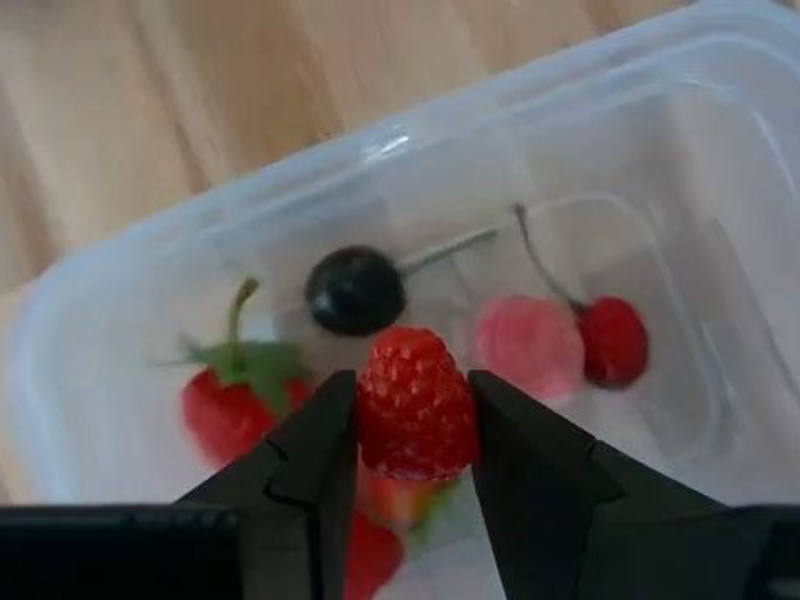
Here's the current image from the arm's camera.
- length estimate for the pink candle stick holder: Not in frame.
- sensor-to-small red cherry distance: 5.7 inches.
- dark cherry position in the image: column 355, row 289
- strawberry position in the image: column 222, row 409
